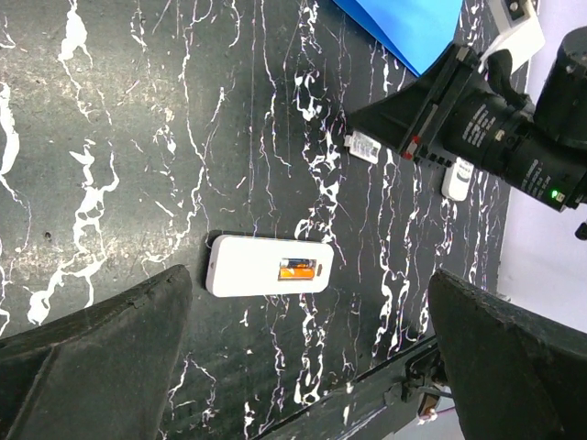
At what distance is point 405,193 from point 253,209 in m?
0.232

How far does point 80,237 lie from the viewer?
10.08 inches

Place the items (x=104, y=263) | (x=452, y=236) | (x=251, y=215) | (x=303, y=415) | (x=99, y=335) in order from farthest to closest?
(x=452, y=236) > (x=303, y=415) > (x=251, y=215) > (x=104, y=263) > (x=99, y=335)

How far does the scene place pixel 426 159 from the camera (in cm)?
33.1

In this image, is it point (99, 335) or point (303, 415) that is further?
point (303, 415)

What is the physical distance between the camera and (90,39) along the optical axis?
24.0cm

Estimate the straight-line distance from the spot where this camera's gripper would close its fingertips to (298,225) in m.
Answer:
0.230

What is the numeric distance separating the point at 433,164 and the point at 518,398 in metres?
0.291

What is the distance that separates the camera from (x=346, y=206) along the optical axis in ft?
1.378

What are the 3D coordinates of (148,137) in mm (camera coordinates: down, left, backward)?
(-56, 98, -273)

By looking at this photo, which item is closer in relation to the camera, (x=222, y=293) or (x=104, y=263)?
(x=104, y=263)

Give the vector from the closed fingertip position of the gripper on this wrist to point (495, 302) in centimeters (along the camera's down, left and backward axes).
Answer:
(0.2, -4.7, 4.9)

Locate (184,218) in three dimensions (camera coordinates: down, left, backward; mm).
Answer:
(-1, 81, -301)

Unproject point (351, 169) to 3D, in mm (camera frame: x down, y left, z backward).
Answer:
(-53, -62, -415)

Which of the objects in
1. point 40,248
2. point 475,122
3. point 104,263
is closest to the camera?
point 40,248

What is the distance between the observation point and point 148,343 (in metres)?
0.111

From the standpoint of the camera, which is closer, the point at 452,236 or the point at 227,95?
the point at 227,95

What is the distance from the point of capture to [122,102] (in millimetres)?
258

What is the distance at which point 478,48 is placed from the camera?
550 mm

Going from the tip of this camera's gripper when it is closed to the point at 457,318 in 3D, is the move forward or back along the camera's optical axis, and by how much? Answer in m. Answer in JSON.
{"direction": "back", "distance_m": 0.035}

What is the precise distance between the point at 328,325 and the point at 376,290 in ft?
0.286

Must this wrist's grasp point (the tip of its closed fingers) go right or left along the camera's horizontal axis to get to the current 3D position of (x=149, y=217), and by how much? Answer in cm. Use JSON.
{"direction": "left", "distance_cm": 10.6}

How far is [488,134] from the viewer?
293 millimetres

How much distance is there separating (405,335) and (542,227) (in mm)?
411

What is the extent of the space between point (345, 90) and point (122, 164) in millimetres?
224

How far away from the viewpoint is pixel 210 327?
0.335m

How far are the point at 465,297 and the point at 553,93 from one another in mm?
207
